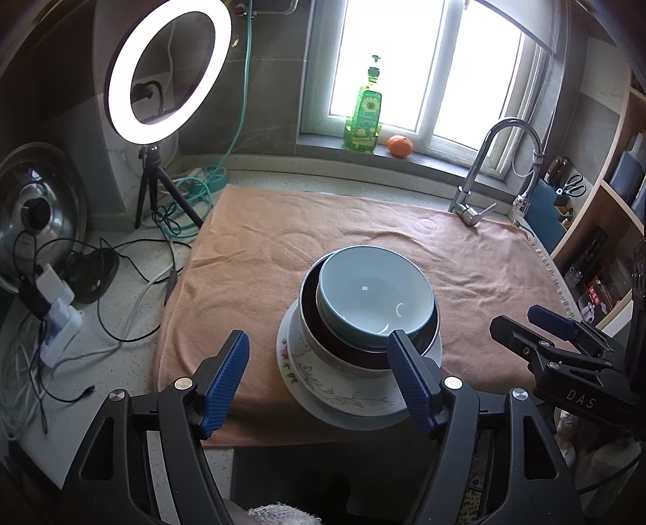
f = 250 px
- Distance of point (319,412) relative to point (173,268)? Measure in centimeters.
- 33.2 centimeters.
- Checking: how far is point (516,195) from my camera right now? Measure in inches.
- 26.1 inches.
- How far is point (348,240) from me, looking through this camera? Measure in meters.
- 0.440 meters.
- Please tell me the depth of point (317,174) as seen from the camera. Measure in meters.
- 0.667 meters.
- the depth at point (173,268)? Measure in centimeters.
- 38.0 centimeters.
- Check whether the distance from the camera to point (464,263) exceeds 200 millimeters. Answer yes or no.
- Yes.
